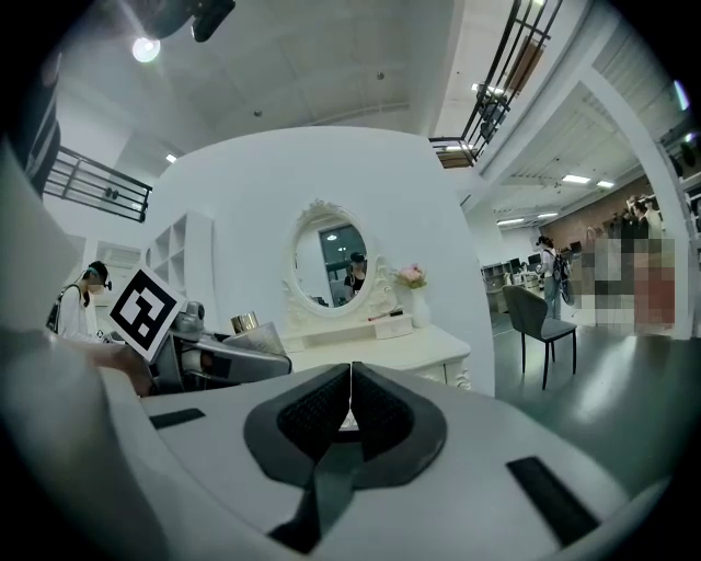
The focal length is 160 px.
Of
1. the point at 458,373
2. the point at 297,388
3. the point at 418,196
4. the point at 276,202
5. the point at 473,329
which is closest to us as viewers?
the point at 297,388

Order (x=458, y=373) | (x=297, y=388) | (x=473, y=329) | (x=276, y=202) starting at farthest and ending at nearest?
1. (x=276, y=202)
2. (x=473, y=329)
3. (x=458, y=373)
4. (x=297, y=388)

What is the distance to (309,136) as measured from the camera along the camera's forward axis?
1.078m

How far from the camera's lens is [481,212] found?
3.296 metres

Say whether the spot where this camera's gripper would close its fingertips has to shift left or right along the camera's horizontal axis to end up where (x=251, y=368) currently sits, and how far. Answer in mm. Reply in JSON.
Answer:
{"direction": "left", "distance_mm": 85}

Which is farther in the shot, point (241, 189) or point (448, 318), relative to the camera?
point (241, 189)

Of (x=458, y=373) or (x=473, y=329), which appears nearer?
(x=458, y=373)

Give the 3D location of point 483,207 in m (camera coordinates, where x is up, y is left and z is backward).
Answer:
(1.830, -3.309, -3.286)

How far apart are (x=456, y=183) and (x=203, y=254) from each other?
11.947ft

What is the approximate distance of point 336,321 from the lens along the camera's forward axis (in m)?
0.893

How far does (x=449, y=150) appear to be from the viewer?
2450mm

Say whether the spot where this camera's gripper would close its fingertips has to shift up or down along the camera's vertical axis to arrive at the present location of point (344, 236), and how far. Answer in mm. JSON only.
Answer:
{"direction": "up", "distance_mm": 321}

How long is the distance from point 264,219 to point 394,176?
3.061ft

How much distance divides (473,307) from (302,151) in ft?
5.271

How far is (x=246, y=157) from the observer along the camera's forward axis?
1158 millimetres

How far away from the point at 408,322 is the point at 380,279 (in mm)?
265

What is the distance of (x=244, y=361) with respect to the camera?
12.6cm

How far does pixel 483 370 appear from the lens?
0.788 metres

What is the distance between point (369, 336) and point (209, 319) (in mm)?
1179

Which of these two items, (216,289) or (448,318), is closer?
(448,318)

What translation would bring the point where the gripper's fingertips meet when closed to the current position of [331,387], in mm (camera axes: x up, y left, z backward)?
(-6, 4, 24)

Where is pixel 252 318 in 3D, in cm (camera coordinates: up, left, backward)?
(-4.4, 11.6, -17.7)

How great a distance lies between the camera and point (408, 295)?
0.882 metres

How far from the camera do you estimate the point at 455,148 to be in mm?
2438

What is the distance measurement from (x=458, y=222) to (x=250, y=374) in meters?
1.156

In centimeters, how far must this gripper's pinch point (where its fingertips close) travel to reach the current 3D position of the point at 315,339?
80.8

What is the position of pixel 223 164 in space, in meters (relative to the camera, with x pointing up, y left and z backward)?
(1.150, 1.256, -1.200)
